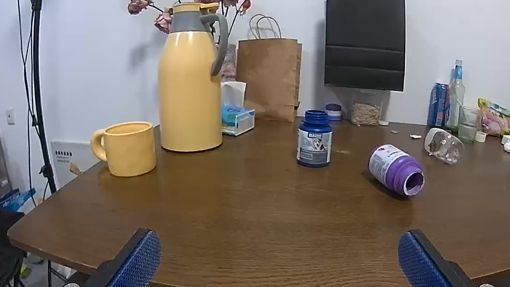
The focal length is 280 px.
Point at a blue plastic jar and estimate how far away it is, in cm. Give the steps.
Pixel: (314, 131)
Endpoints: (313, 167), (316, 109)
Size in pixels = √((316 - 313)² + (167 - 109)²) = 58 px
True size ≈ 10.4 cm
Depth = focal length × true size / size in pixels = 280 × 10.4 / 58 = 50.2 cm
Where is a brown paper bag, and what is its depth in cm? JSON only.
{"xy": [269, 64], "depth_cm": 87.3}
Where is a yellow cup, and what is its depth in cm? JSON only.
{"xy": [126, 145], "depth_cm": 41.9}
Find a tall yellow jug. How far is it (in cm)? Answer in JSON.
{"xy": [190, 64], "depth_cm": 51.2}
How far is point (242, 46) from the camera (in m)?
0.895
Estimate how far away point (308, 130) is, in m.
0.502
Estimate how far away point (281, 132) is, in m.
0.746
